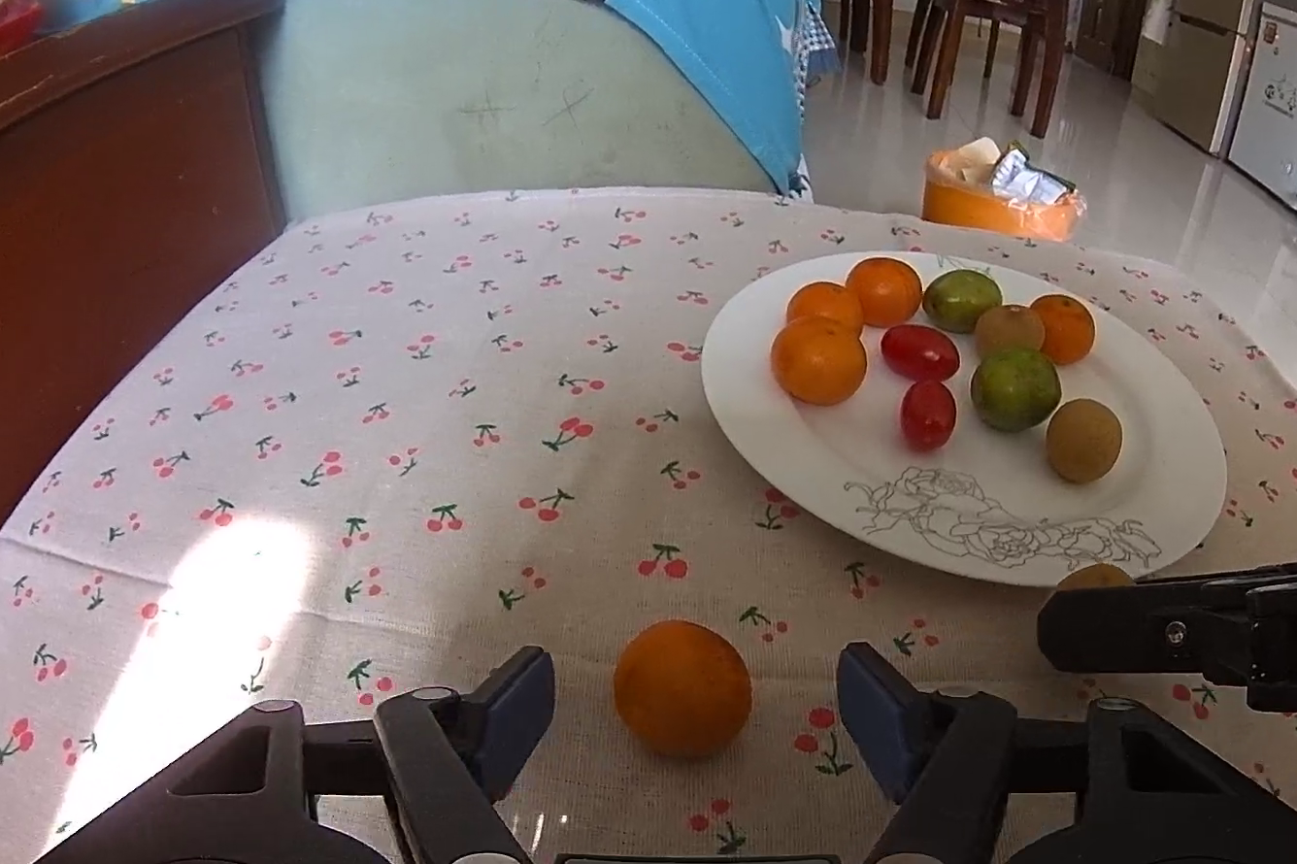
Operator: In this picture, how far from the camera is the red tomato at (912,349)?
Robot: It's 26.0 centimetres away.
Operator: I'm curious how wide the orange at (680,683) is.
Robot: Around 3.1 centimetres, I'd say.
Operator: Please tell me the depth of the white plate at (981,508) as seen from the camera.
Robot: Maybe 21.7 centimetres.
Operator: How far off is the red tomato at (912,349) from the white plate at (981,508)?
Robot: About 7.3 centimetres apart.
